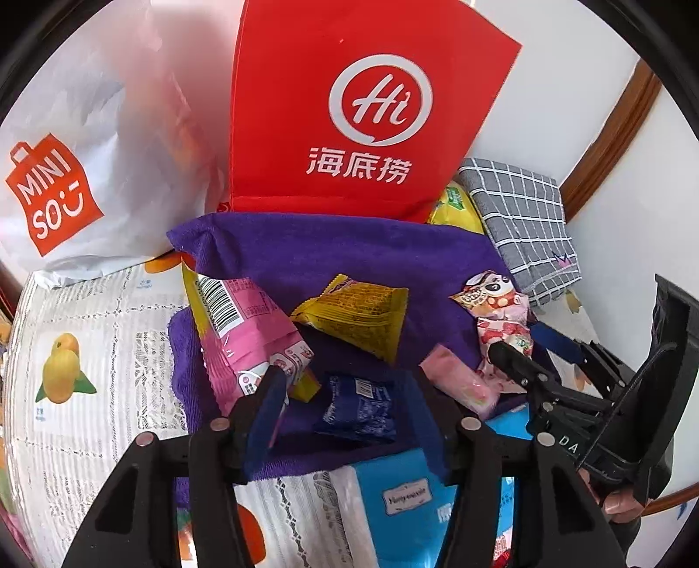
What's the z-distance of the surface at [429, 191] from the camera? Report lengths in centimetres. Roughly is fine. About 26 cm
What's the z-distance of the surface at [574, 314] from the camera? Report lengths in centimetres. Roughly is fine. About 36 cm
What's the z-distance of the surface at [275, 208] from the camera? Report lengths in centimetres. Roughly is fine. About 23 cm
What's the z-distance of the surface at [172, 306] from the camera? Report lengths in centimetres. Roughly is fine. About 19 cm
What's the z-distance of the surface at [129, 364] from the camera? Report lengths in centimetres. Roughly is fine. About 16 cm
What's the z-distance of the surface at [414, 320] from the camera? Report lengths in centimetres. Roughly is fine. About 25 cm
